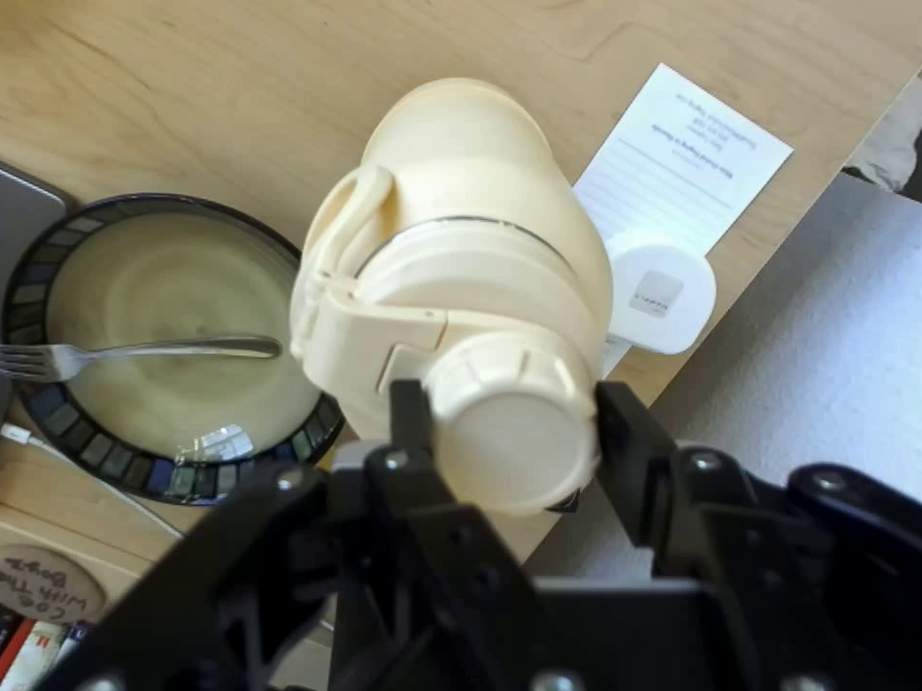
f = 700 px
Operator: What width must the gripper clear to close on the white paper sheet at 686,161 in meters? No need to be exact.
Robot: 0.09
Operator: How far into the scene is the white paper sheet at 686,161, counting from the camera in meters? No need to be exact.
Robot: 0.40
